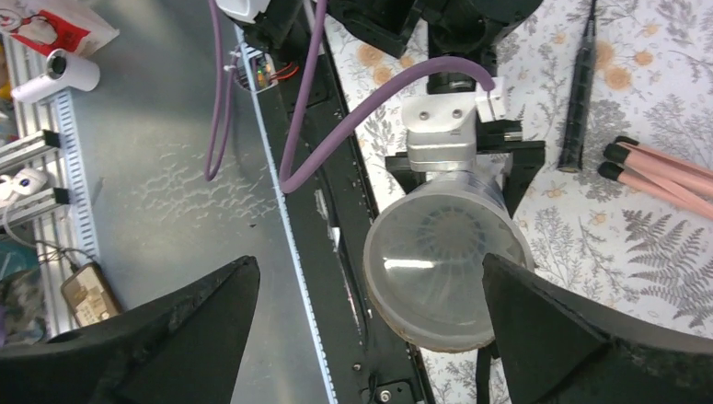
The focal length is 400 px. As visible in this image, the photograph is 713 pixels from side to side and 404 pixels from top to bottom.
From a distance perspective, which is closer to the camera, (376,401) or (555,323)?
(555,323)

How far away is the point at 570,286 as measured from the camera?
488mm

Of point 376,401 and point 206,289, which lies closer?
point 206,289

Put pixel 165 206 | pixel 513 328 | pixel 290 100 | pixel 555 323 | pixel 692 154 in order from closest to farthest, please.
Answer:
pixel 555 323
pixel 513 328
pixel 692 154
pixel 290 100
pixel 165 206

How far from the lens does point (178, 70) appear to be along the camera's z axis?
67.4 centimetres

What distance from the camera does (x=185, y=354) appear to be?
9.2 cm

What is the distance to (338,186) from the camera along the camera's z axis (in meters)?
0.58

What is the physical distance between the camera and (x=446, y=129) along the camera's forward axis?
23.7 centimetres

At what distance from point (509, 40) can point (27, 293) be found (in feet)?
3.32

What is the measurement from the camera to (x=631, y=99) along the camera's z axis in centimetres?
49.1

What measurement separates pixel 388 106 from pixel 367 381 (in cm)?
38.6

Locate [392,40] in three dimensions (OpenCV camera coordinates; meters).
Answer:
(0.029, -0.129, 0.321)

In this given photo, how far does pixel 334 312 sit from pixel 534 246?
0.936ft

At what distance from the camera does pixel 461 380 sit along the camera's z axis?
51.1 centimetres

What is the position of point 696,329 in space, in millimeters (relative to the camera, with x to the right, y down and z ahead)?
(404, 152, 447)

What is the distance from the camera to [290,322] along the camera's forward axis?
57.8 cm

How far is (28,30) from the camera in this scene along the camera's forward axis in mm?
627

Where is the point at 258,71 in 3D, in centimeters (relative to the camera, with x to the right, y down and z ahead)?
(-15.4, -20.5, 63.4)

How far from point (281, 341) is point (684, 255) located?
53.8 cm

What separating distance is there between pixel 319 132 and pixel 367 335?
30.0 cm

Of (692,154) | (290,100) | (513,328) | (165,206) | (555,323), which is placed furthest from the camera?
(165,206)

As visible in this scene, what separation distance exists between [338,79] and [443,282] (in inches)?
18.95

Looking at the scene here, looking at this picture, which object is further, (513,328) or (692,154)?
(692,154)
